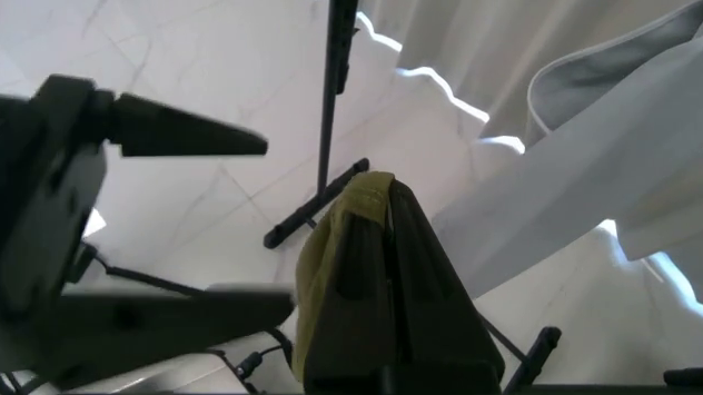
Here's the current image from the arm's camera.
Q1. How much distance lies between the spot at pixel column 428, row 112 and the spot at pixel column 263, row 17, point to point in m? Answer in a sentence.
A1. From the spot at pixel column 428, row 112 to the spot at pixel column 263, row 17 it is 0.76 m.

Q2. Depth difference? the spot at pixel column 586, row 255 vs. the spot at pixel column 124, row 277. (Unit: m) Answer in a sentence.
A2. The difference in camera distance, the spot at pixel column 586, row 255 minus the spot at pixel column 124, row 277, is 0.21 m.

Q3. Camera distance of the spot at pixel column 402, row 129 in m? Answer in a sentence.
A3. By my estimate, the spot at pixel column 402, row 129 is 1.26 m from the camera.

